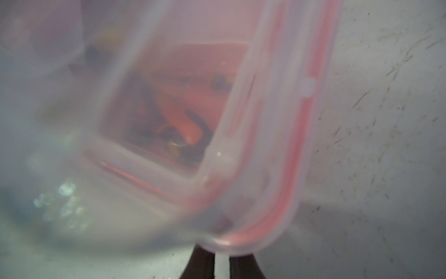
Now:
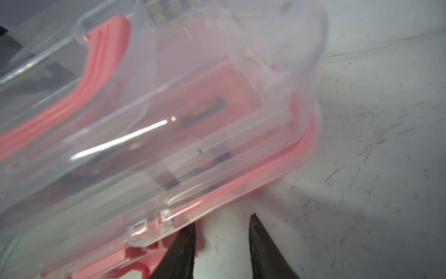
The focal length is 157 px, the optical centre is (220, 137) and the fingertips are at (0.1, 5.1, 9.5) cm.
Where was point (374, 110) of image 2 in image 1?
[397, 30]
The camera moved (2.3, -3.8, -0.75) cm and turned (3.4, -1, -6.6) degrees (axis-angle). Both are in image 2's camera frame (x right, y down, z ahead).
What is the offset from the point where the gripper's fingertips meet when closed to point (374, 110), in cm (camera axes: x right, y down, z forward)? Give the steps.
In image 1: (397, 30)
Lens distortion: small, but non-square pixels can throw off triangulation
Depth by eye: about 14.9 cm
Right of the camera: about 14.8 cm
Down from the camera: about -2.4 cm
From the fingertips = (right, down, depth) - fingertips = (14.8, -2.4, 14.9) - (0.1, 5.1, 9.5) = (14.7, -7.5, 5.4) cm
Between the fingers? no
